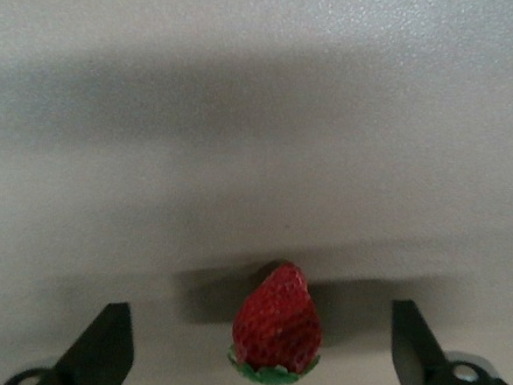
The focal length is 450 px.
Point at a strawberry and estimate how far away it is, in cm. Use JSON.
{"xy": [278, 322], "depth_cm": 14.4}
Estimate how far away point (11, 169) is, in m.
0.150
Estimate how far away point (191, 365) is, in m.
0.166
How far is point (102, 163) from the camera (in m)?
0.149
